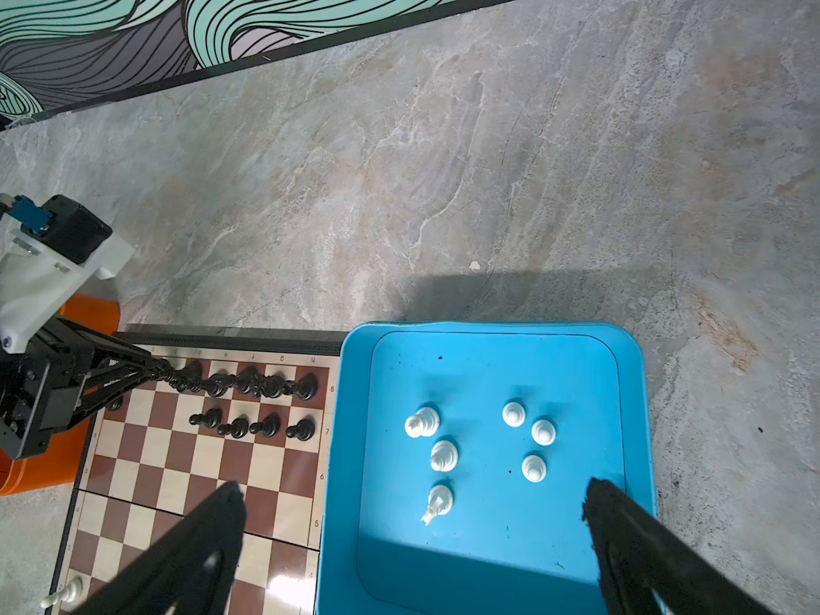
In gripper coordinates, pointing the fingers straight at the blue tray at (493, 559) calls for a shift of 6 cm right and 16 cm down.
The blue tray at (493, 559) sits 19 cm from the gripper's fingertips.
